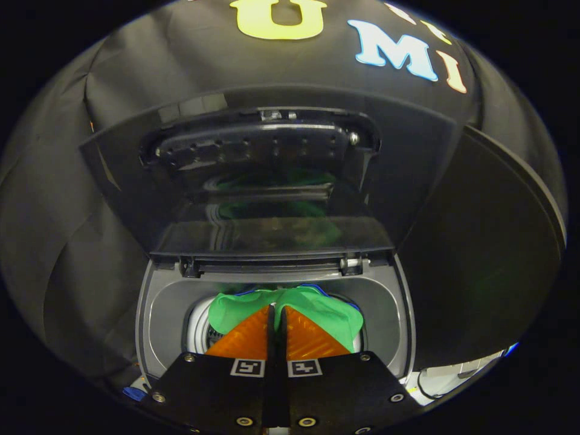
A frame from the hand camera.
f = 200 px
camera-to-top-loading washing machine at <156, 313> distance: 0.20 m.
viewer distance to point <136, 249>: 0.54 m.
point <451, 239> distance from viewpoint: 0.24 m.
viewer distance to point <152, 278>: 0.23 m.
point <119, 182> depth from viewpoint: 0.15 m.
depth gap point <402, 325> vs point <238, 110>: 0.07 m.
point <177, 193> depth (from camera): 0.17 m.
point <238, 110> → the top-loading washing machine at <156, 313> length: 0.30 m.
